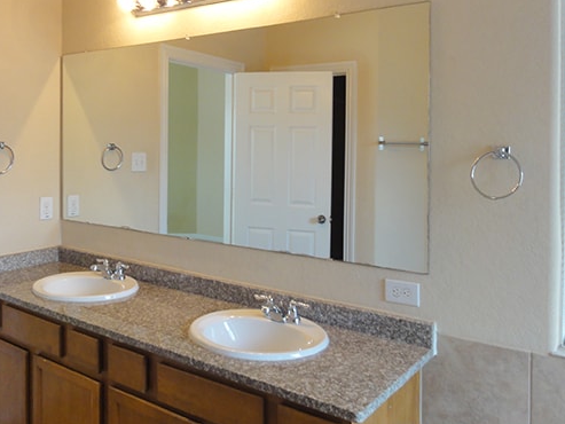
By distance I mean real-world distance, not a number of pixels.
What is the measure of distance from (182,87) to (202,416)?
4.75 feet

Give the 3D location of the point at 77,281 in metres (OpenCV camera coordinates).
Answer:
(-0.95, 0.32, 2.44)

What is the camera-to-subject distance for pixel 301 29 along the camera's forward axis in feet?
6.52

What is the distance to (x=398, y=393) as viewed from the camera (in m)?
1.58

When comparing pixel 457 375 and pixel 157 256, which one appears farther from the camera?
pixel 157 256

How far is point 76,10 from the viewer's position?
2737mm

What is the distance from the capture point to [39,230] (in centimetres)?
276

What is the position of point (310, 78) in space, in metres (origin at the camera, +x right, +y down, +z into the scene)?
(0.10, -0.48, 1.99)

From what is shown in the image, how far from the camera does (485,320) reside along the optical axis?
1641 mm

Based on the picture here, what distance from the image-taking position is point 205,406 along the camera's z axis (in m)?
1.54

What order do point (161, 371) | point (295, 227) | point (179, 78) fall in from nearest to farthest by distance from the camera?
1. point (161, 371)
2. point (295, 227)
3. point (179, 78)

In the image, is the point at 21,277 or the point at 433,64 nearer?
the point at 433,64

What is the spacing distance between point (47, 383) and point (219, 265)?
2.70 ft

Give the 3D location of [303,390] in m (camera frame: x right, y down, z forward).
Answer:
(0.05, 0.45, 1.35)

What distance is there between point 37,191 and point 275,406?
6.33ft

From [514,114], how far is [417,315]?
671mm

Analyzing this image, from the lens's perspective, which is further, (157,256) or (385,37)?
(157,256)

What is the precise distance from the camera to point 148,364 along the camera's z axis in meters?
1.70

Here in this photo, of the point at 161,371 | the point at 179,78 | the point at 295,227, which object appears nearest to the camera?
the point at 161,371

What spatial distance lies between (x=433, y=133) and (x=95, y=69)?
1.77m

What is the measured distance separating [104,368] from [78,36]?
5.73 feet

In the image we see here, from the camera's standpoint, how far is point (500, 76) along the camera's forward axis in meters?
1.61

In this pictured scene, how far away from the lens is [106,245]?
2.66 m
